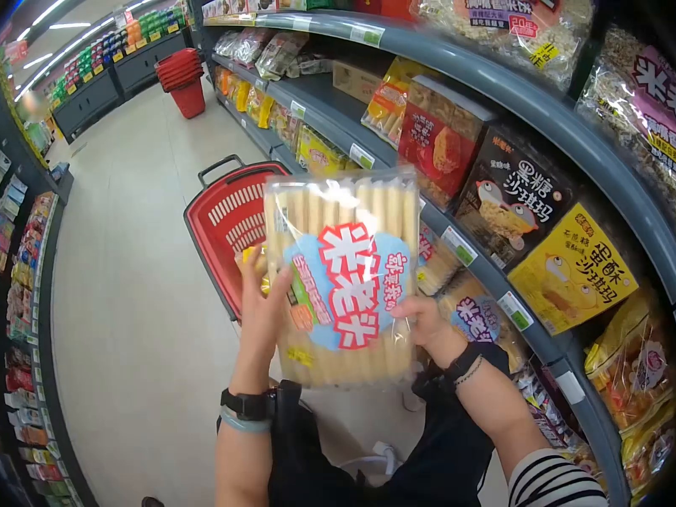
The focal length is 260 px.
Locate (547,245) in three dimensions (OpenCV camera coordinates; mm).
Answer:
(299, -12, 282)

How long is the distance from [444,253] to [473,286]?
11.3cm

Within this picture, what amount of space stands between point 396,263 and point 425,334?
0.11 m

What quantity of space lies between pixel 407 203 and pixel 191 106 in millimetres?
1647

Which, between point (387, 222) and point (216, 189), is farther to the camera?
point (216, 189)

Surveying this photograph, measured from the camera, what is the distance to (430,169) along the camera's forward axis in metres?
0.43

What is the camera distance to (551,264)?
28.2 cm

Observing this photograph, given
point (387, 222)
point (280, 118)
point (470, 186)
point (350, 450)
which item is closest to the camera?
point (387, 222)

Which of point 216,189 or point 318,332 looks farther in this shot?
point 216,189

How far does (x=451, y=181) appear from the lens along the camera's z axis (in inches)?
16.11

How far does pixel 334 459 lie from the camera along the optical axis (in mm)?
632

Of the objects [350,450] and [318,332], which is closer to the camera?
[318,332]

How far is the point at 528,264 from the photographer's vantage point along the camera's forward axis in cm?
32.7

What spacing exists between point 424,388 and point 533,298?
0.24 m

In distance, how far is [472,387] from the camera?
0.29m

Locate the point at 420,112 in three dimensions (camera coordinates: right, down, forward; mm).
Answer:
(140, -238, 378)

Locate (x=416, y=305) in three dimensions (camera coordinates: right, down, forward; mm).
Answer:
(96, 63, 302)

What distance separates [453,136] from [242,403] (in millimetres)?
476

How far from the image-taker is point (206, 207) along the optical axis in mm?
672

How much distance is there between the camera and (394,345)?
32.1cm

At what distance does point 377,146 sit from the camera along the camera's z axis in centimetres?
55.3

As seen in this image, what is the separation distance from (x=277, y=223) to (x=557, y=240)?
0.37m

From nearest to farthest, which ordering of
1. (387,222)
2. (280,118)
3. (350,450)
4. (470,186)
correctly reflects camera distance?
1. (387,222)
2. (470,186)
3. (350,450)
4. (280,118)
